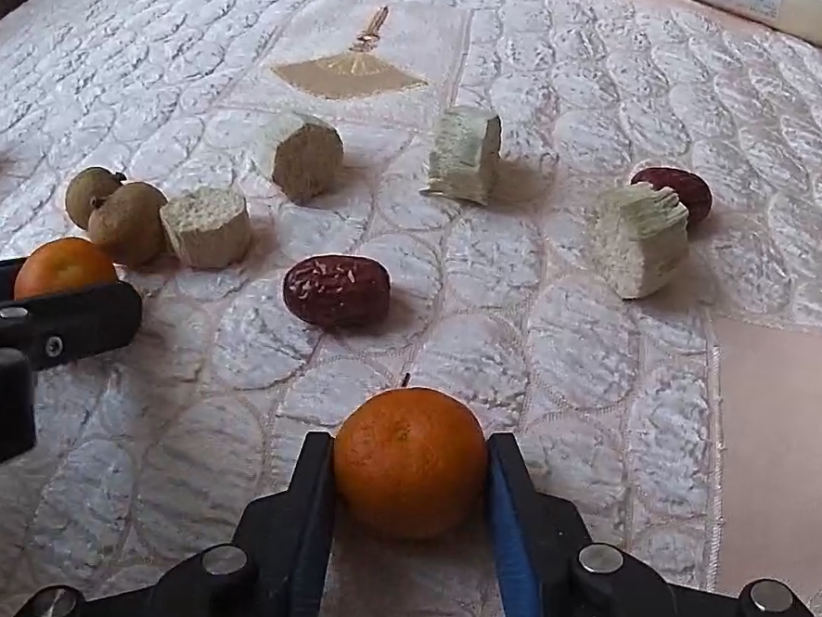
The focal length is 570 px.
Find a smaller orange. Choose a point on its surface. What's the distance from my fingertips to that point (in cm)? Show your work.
Where the fingertips would meet: pixel (402, 464), depth ≈ 12.9 cm
Smaller orange: pixel (411, 465), depth ≈ 10.5 cm
Forward = object depth − fingertip depth = 10.5 − 12.9 = -2.4 cm
Right of the fingertips ≈ 0.1 cm
Down from the fingertips ≈ -0.7 cm
Straight-line distance = √(forward² + right² + down²) = √((-2.4)² + 0.1² + (-0.7)²) = 2.5 cm
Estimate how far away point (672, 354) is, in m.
0.144
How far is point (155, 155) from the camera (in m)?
0.219
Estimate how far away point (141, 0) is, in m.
0.362
